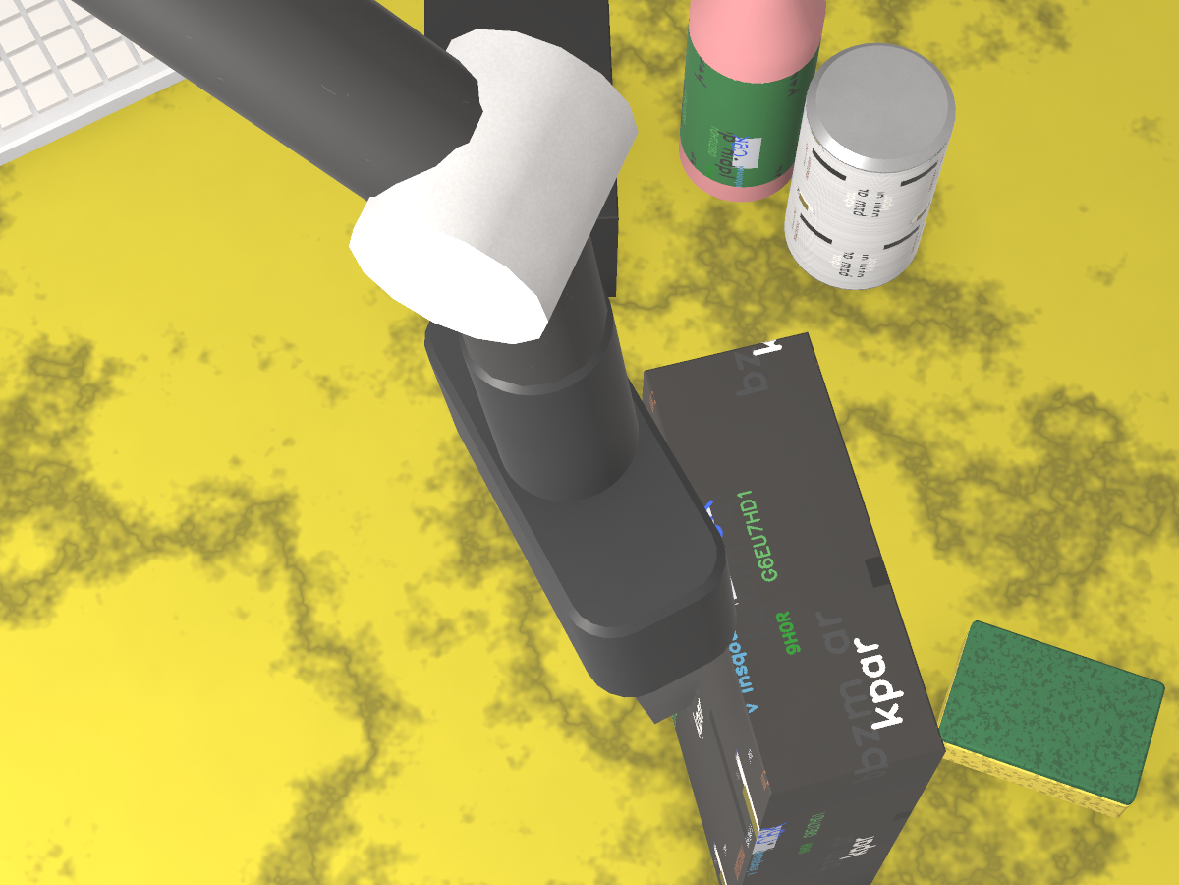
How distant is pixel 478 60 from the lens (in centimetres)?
55.6

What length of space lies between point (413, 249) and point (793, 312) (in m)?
0.564

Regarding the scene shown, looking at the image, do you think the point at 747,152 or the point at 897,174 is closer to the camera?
the point at 897,174

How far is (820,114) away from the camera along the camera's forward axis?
3.268 ft

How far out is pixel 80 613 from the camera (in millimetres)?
1034

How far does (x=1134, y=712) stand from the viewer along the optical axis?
0.987 meters

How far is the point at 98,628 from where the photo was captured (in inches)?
40.59

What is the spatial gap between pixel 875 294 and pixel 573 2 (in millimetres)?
201

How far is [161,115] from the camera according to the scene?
3.724 ft

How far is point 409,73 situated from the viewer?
538 mm

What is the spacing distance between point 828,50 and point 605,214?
0.644 ft

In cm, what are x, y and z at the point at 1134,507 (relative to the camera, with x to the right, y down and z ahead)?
(25.3, 3.0, 105.6)

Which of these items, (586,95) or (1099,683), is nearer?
(586,95)

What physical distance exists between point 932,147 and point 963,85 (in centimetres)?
16.5

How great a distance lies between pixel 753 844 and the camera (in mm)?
848

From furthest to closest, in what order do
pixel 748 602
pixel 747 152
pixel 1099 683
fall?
pixel 747 152 > pixel 1099 683 > pixel 748 602

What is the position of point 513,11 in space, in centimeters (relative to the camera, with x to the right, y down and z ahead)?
(-3.6, -20.2, 106.5)

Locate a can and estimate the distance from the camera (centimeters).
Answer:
[867,164], 98.9 centimeters
